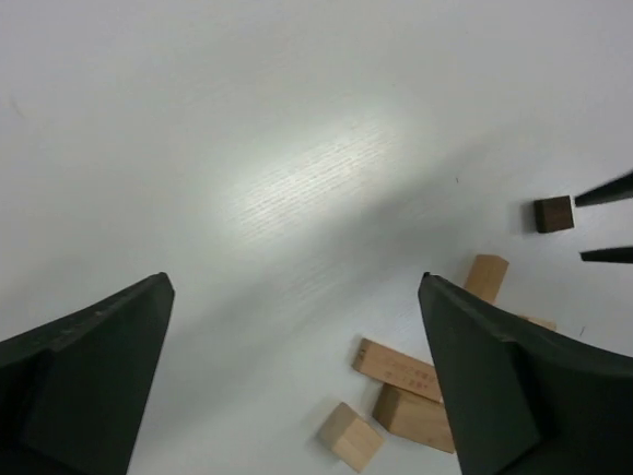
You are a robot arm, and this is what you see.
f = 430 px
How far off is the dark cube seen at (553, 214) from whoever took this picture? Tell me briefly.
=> 36.8 centimetres from the camera.
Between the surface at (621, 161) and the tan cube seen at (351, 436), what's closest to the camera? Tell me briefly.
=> Going with the tan cube seen at (351, 436).
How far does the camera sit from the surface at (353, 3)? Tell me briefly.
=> 33.5 centimetres from the camera.
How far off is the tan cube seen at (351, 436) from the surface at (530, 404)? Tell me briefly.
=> About 24.9 centimetres apart.
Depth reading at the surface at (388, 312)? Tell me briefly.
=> 34.0 centimetres from the camera.
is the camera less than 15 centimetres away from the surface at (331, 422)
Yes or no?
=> No
